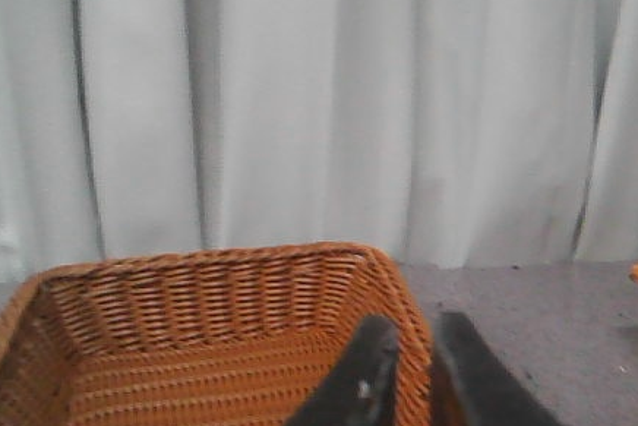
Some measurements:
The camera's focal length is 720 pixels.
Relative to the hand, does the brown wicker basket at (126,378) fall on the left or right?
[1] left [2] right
[1] left
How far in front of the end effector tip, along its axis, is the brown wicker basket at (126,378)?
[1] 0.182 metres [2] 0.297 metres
[2] 0.297 metres
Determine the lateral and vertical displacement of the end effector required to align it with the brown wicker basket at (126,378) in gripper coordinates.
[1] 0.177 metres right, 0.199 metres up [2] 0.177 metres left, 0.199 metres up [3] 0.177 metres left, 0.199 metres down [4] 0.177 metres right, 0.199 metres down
[3] 0.177 metres left, 0.199 metres down
